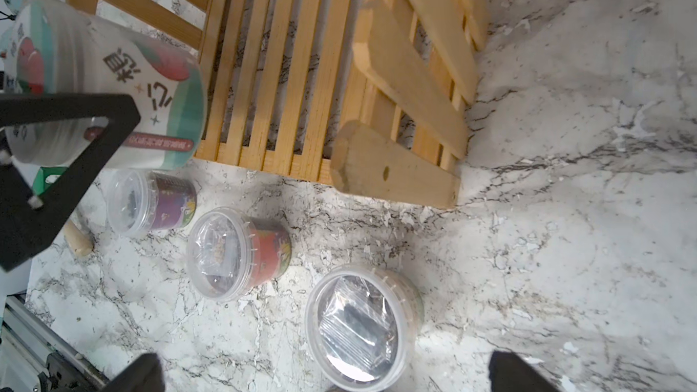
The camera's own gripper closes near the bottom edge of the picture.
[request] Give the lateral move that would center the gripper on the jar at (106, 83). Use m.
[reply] left 0.112 m
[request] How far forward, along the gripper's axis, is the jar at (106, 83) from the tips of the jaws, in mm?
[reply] 118 mm
